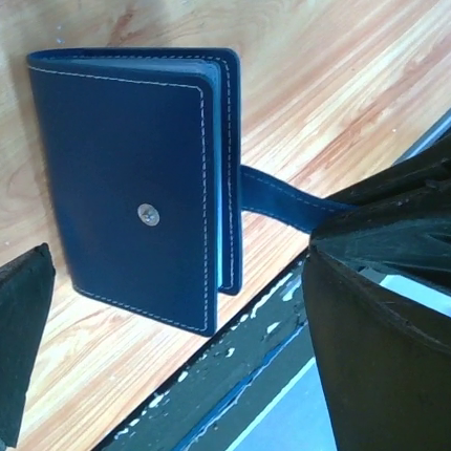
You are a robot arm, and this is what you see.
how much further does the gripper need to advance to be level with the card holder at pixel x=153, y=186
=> 25 mm.
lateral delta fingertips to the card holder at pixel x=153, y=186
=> For the card holder at pixel x=153, y=186: 9 mm left.
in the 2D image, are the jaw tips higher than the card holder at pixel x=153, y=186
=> No.
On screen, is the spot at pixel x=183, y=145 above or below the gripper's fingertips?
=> In the photo, the spot at pixel x=183, y=145 is above the gripper's fingertips.
